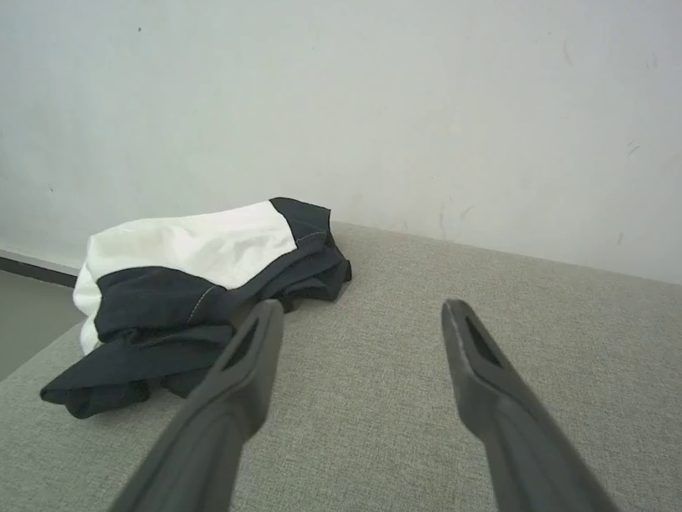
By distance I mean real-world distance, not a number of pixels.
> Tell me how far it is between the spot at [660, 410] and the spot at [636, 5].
That's roughly 0.46 m.
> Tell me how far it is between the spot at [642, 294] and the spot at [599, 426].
That's roughly 0.22 m.
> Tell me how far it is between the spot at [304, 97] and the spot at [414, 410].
That's roughly 0.52 m.
